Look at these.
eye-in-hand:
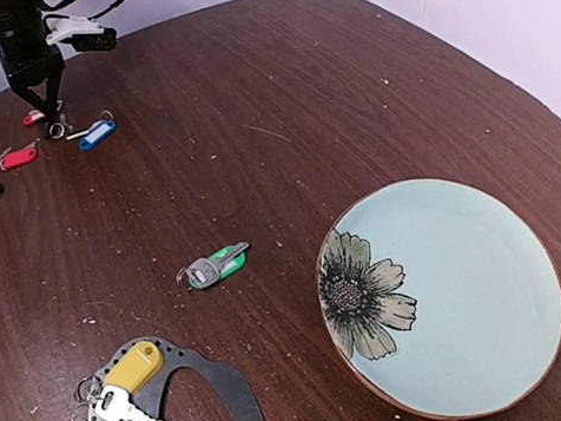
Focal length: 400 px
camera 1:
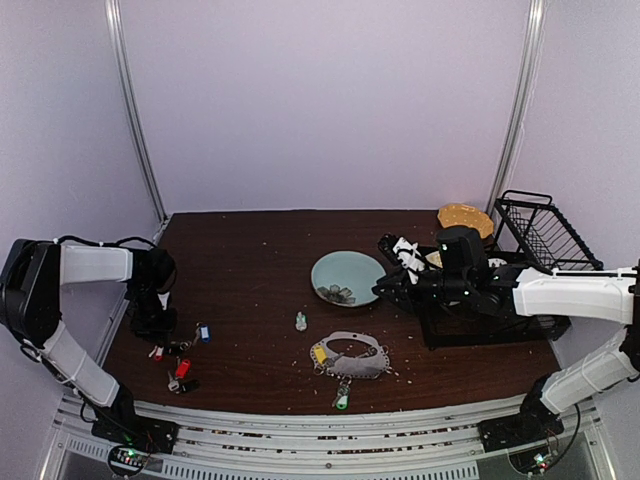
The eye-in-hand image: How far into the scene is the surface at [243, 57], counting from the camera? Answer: 51.0 cm
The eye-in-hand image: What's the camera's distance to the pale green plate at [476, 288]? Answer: 27.7 cm
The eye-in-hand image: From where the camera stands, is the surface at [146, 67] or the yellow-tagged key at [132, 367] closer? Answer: The yellow-tagged key at [132, 367]
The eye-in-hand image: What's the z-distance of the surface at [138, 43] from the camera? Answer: 55.9 cm
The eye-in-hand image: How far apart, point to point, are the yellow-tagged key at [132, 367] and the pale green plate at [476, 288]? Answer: 25.8 cm
